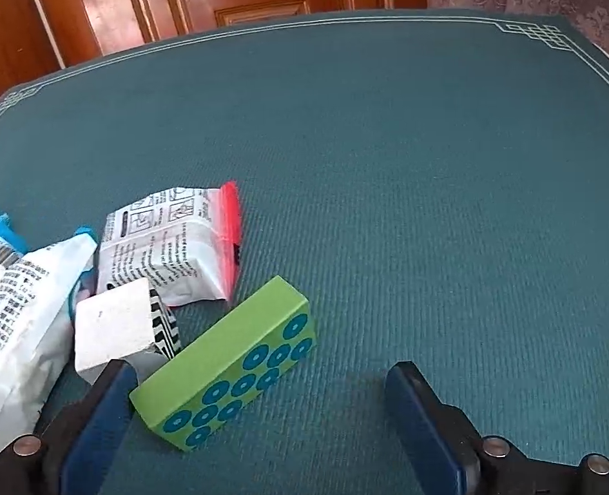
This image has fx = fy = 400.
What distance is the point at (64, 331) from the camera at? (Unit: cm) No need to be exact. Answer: About 13 cm
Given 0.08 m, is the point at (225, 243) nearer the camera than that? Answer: No
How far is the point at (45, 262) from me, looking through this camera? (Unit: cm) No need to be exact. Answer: About 13 cm
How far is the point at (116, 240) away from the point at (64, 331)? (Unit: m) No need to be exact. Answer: About 0.04 m
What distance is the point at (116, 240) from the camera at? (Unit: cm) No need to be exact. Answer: About 15 cm
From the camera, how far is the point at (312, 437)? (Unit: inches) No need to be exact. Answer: About 5 in
